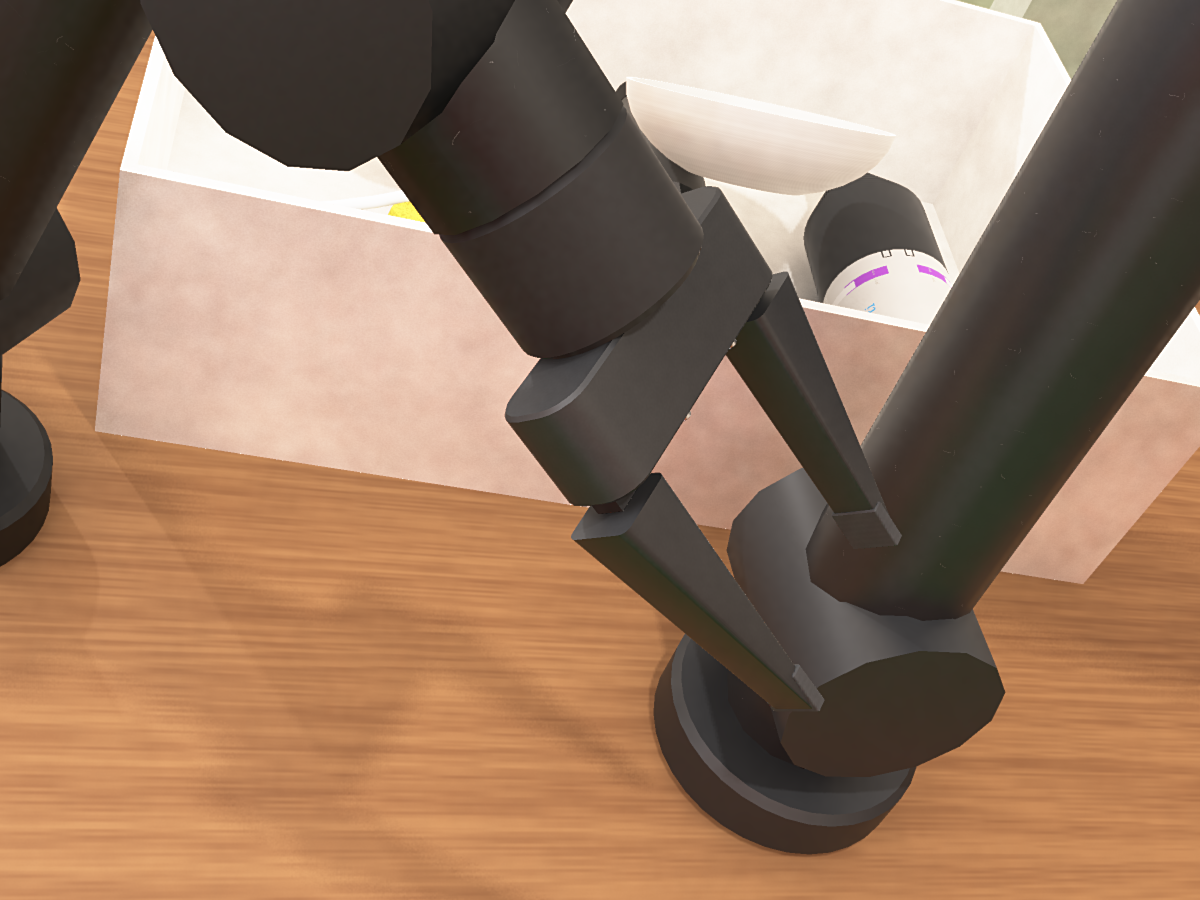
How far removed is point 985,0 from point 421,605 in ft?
10.578

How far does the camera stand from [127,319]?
714 millimetres

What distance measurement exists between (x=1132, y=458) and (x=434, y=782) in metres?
0.442

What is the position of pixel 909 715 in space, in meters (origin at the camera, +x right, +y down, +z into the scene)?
(0.139, 0.119, 0.654)

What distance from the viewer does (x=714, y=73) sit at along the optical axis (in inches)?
42.92

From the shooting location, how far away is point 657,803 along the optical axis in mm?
713

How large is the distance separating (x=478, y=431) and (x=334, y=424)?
7.6cm

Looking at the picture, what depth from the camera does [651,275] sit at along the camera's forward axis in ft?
1.339

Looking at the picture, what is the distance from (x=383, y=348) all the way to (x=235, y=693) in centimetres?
18.5

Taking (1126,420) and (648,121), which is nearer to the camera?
(1126,420)

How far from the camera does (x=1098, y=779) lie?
81.3 cm

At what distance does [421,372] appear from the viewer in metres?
0.753

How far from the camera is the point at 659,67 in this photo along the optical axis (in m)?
1.083

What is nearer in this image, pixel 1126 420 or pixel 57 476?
pixel 57 476

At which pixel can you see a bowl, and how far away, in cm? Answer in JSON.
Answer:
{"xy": [753, 139], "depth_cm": 83.7}

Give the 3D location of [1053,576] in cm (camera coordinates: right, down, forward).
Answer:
(28.5, 7.9, 91.7)

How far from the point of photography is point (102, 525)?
726 mm

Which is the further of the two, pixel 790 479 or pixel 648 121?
pixel 648 121
